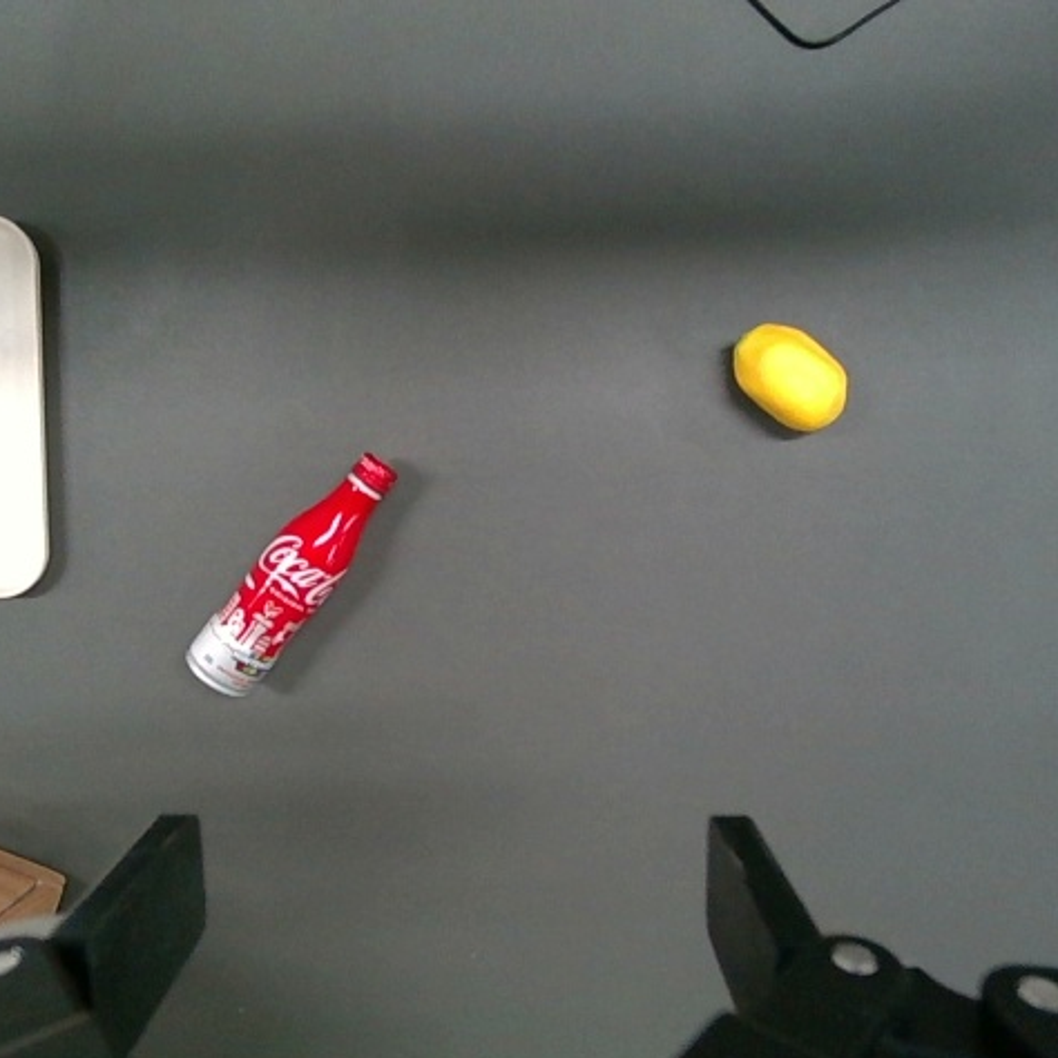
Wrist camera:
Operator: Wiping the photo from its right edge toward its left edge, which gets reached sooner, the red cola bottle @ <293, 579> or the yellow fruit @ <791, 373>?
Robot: the yellow fruit
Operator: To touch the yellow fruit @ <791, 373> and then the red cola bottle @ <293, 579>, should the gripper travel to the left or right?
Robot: left
